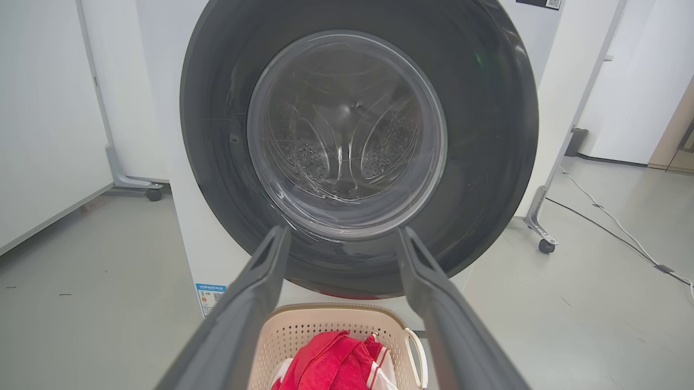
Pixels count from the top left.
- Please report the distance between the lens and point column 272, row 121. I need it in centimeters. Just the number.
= 42.2
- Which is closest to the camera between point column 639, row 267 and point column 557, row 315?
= point column 557, row 315
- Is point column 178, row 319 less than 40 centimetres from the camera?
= no
